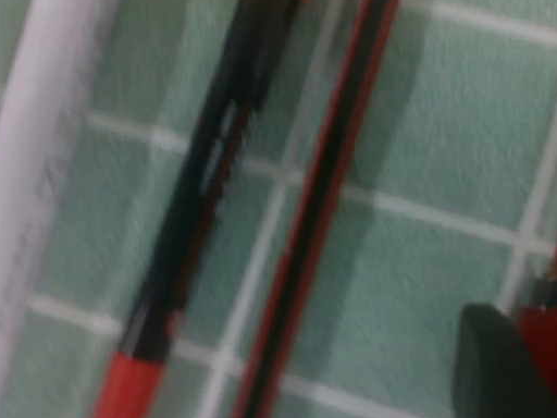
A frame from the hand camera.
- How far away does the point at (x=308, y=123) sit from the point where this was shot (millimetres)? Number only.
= 130
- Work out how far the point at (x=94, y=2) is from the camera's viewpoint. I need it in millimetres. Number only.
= 130
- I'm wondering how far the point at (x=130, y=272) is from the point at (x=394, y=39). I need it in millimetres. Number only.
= 70
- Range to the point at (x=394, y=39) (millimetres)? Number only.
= 132
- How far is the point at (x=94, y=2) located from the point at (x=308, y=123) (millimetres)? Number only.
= 47
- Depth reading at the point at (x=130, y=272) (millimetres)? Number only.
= 133
